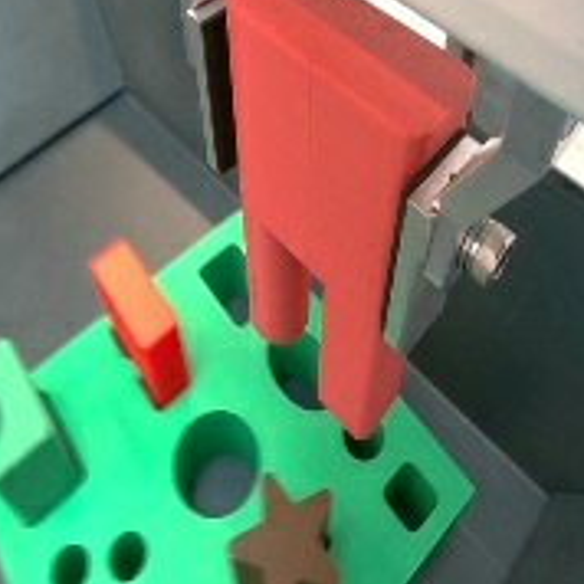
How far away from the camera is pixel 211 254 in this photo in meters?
0.383

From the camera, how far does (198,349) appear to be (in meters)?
0.345

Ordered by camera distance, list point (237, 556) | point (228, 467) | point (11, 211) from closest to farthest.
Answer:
point (237, 556)
point (228, 467)
point (11, 211)

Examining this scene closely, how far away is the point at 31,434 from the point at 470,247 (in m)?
0.239

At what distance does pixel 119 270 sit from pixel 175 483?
10.3cm

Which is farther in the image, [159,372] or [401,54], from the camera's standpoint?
[159,372]

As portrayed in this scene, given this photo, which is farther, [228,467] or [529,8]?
[228,467]

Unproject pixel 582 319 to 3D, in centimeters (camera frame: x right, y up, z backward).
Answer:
(17.3, -1.3, -30.2)

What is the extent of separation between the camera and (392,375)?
16.4 centimetres

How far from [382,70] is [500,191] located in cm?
3.1

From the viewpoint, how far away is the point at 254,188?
0.150 metres

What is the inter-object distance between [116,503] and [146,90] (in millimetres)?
339

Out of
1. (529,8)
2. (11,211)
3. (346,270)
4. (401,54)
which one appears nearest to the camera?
(529,8)

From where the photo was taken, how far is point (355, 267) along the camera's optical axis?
13.2 cm

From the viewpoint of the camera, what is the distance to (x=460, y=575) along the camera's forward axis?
325 mm

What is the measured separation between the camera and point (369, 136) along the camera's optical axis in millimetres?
109

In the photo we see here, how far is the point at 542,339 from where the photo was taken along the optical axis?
0.322 metres

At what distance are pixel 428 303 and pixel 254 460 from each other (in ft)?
0.769

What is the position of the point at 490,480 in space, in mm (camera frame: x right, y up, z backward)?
(140, -100, -355)

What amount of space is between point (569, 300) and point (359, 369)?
21.1 cm

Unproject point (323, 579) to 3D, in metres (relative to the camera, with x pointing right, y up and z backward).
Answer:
(0.014, -0.098, -0.229)

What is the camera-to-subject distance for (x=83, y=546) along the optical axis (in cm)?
28.4

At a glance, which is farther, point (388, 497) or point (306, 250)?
point (388, 497)
